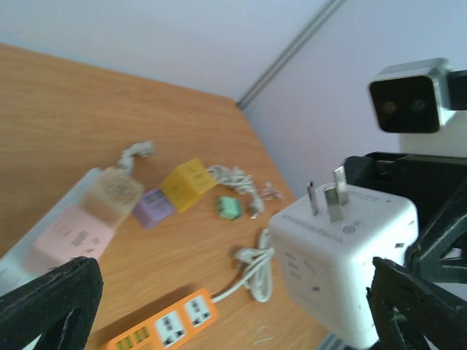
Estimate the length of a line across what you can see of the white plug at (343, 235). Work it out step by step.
True size ≈ 7.1 cm
Edge pixels: (308, 312), (366, 188)
Apparent size = √((366 − 308)² + (312 − 188)²) = 137 px
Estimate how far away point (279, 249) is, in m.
0.149
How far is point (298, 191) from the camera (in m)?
0.880
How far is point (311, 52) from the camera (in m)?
0.842
